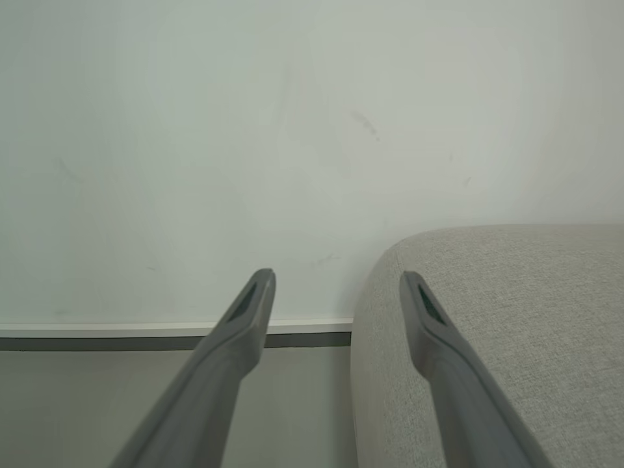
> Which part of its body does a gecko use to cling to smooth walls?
its toe pads
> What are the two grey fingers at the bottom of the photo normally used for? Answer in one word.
gripping
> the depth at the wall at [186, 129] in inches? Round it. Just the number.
18
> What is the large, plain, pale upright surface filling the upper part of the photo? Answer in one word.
wall
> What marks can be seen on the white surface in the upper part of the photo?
faint grey smudges
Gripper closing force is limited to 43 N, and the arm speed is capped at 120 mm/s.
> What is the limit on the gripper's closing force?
The gripper's closing force is limited to 43 N.
